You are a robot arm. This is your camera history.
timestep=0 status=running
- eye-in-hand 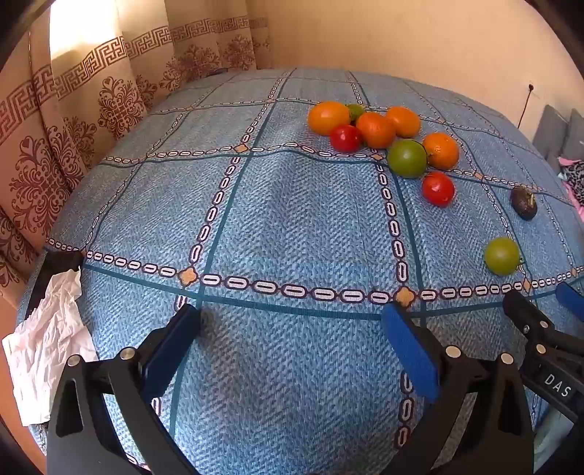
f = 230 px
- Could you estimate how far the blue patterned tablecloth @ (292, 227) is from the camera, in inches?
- 5.7 in
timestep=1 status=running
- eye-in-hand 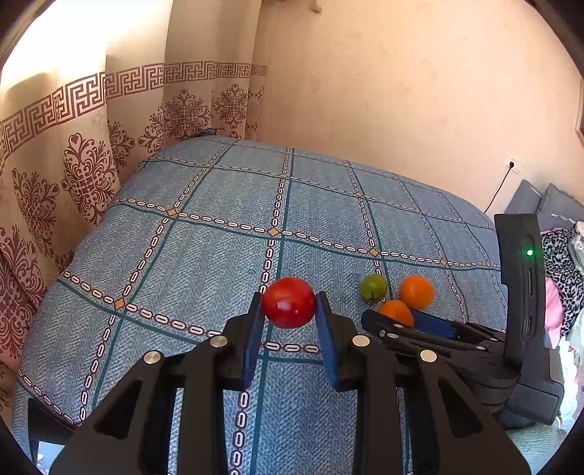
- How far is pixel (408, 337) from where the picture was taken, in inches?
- 4.6 in
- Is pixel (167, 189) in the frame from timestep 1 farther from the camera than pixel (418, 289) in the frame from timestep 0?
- yes
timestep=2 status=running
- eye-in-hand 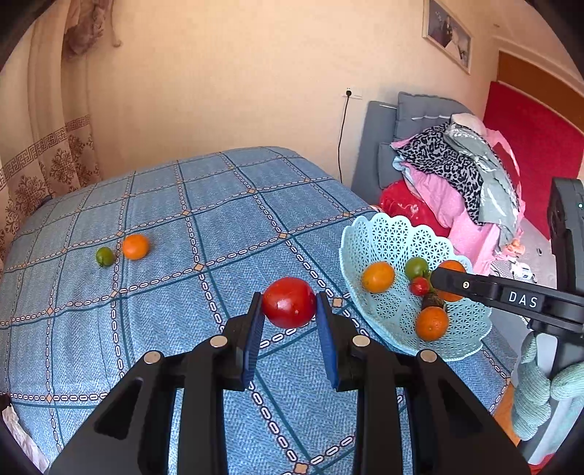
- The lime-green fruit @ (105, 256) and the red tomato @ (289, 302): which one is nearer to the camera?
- the red tomato
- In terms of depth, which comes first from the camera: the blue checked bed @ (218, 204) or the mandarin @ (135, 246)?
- the mandarin
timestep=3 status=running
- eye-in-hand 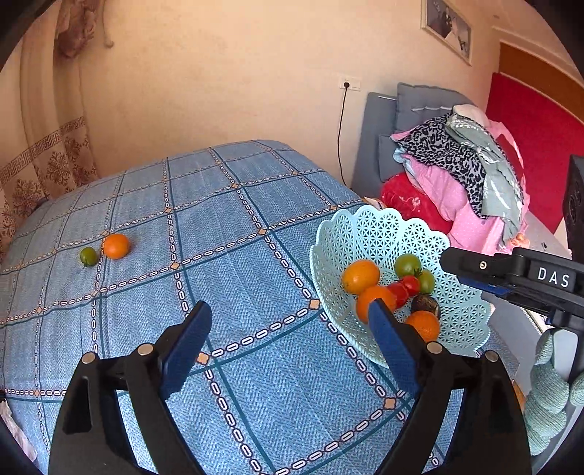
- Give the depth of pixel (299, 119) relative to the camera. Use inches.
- 47.5 in
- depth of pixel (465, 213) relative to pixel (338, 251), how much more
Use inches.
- 24.6 in
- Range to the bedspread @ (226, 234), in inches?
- 12.0 in
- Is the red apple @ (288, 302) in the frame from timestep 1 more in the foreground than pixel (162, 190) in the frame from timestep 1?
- yes
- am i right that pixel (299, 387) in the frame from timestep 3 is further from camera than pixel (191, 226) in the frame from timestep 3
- no
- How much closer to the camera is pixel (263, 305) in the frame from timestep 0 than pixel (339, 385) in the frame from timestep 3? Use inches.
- 2.1 in
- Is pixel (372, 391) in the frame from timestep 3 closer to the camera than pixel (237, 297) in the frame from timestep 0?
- no
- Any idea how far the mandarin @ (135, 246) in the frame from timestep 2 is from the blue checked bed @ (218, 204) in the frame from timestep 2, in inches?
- 6.5 in
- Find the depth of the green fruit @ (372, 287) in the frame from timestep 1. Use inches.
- 8.0 in
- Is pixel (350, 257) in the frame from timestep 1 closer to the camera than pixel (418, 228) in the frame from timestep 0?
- no
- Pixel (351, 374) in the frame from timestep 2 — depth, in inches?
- 2.5 in
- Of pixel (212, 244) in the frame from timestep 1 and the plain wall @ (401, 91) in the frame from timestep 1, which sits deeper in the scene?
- the plain wall @ (401, 91) in the frame from timestep 1
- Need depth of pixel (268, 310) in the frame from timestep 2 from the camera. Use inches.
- 4.3 in
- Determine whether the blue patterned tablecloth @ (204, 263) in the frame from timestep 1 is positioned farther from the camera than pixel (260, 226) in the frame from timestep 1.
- no
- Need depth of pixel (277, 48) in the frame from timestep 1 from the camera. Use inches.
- 28.5 in
